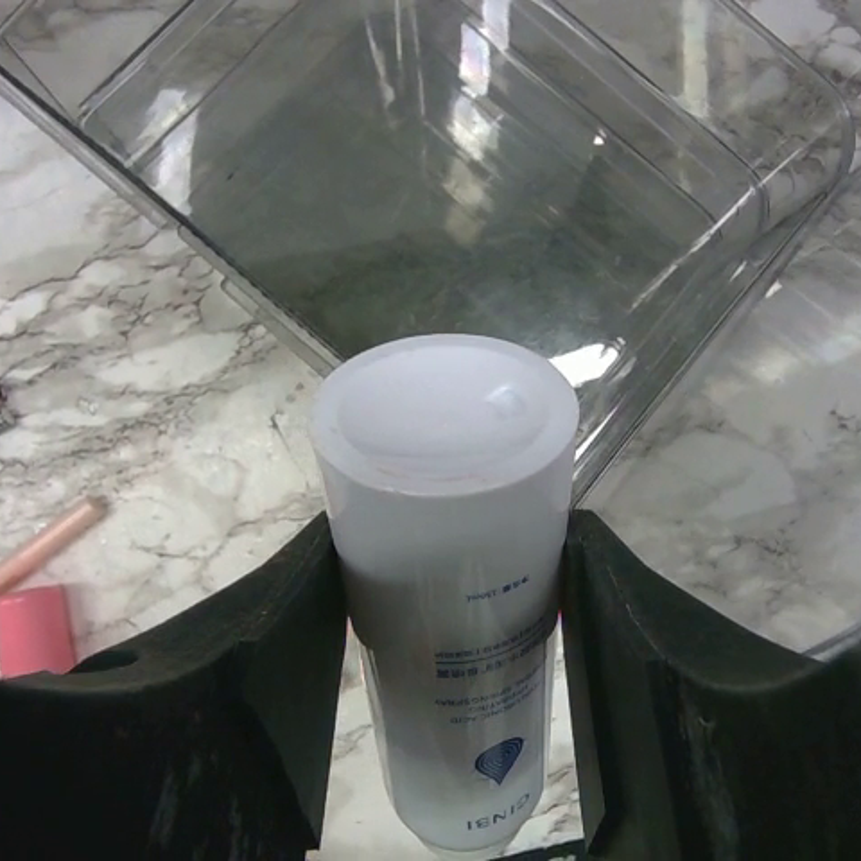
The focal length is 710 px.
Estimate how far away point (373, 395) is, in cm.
11.5
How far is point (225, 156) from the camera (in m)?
0.384
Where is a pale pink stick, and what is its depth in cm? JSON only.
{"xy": [88, 512], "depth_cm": 36.0}
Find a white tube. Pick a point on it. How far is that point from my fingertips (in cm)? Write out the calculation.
Where the fingertips would meet: pixel (467, 528), depth ≈ 14.9 cm
White tube: pixel (443, 431), depth ≈ 11.0 cm
Ahead = object depth − fingertip depth = 11.0 − 14.9 = -3.9 cm
Right of the fingertips ≈ -0.2 cm
Down from the fingertips ≈ -2.0 cm
Total distance = √(ahead² + right² + down²) = √((-3.9)² + (-0.2)² + (-2.0)²) = 4.4 cm
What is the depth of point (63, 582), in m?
0.366
